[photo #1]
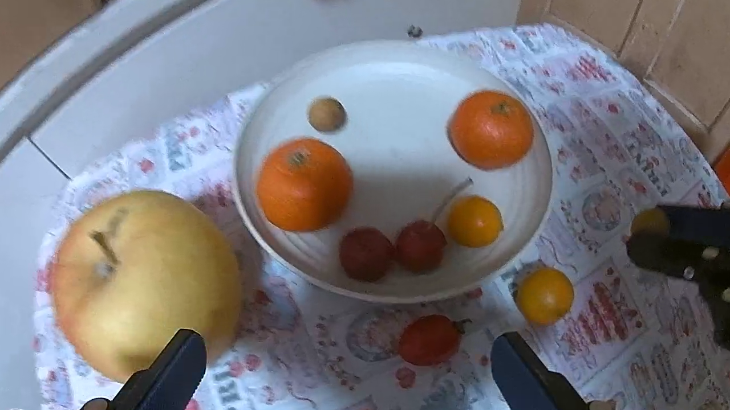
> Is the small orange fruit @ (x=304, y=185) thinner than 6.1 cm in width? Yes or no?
yes
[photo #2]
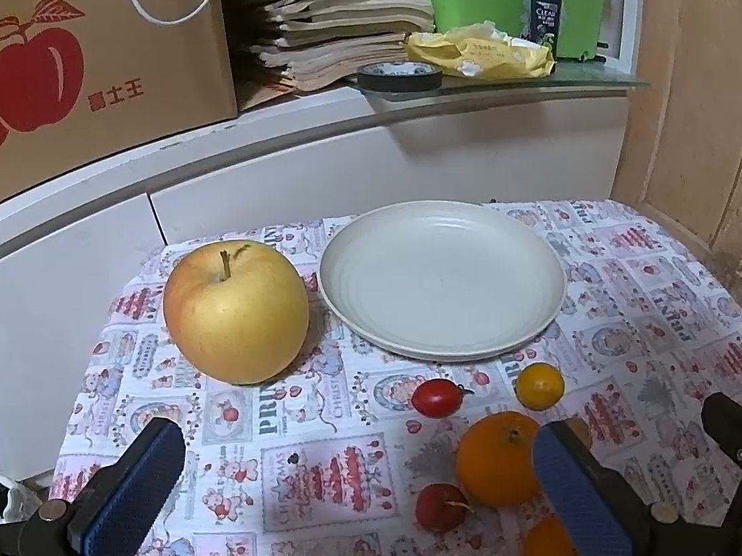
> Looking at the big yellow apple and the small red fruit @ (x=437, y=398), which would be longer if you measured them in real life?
the big yellow apple
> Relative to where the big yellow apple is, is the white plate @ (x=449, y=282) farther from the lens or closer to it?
farther
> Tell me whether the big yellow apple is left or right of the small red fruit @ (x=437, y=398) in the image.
left
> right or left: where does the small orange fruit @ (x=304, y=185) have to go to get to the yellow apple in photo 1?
left
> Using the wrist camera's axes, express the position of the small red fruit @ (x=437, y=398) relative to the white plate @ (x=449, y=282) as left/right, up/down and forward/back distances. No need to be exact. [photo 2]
3 cm to the left; 7 cm down; 9 cm back
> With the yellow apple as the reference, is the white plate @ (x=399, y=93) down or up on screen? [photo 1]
up
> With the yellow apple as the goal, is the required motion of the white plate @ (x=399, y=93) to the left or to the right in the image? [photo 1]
left
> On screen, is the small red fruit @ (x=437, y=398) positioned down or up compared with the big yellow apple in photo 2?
down
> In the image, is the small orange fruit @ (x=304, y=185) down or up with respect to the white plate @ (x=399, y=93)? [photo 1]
down
